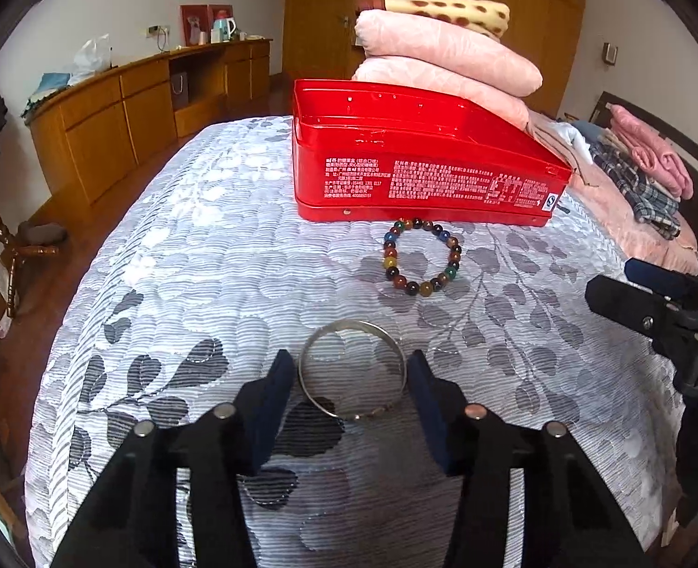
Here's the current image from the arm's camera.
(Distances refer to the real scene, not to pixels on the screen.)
<question>how far the spot at (382, 129) from the spot at (424, 479)</question>
<answer>About 18.1 centimetres, straight-line.</answer>
<question>How far is the spot at (382, 129) from where the picture was taken?</question>
<answer>It's about 15.2 centimetres away.</answer>
<question>Estimate how far the spot at (391, 183) lies from the spot at (181, 71) in the physical scene.</question>
<answer>It comes to 200.9 centimetres.</answer>
<question>what is distance of the spot at (391, 183) to the camera</question>
<answer>About 18.0 centimetres from the camera.</answer>
<question>Estimate the distance between the camera and the spot at (424, 479).</question>
<answer>Around 9.3 centimetres.</answer>
<question>Please tell me the depth of the spot at (181, 71) as seen from the camera.</question>
<answer>Around 121.7 centimetres.</answer>
